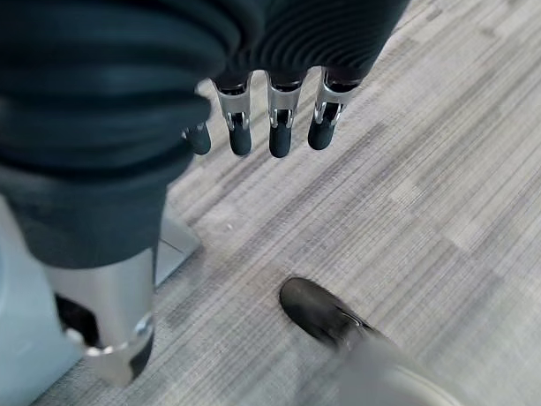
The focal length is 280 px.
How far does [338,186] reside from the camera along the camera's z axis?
55.0cm

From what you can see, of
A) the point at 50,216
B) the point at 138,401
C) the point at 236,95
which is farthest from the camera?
the point at 138,401

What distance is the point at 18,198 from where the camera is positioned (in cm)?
4.3

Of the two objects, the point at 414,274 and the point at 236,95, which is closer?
the point at 236,95

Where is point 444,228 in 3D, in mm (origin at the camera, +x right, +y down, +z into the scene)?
(325, 48, 537)

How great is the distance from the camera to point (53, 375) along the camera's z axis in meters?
0.41

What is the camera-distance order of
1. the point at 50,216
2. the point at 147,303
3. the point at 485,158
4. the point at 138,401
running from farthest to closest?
the point at 485,158
the point at 138,401
the point at 147,303
the point at 50,216

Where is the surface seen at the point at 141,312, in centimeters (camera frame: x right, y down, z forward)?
(-3.6, 3.1, 7.5)

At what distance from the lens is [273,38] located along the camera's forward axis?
73mm

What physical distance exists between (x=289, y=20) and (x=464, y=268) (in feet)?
1.90

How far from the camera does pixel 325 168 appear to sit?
0.56 meters

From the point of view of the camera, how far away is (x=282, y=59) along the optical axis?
0.08m

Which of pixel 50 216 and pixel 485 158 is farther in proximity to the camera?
pixel 485 158

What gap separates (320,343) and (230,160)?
37.8 cm

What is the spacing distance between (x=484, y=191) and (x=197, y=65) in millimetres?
662

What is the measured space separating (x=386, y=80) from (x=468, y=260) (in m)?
0.41

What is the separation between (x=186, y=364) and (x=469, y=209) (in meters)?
0.58

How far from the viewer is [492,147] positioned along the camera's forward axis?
0.59m

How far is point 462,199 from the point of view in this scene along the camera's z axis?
55.7 cm

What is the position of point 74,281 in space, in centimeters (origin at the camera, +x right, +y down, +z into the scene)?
(-4.2, 1.7, 5.7)

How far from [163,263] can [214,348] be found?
17.0 cm

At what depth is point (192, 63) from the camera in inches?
2.26

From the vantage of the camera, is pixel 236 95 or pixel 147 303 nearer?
pixel 147 303
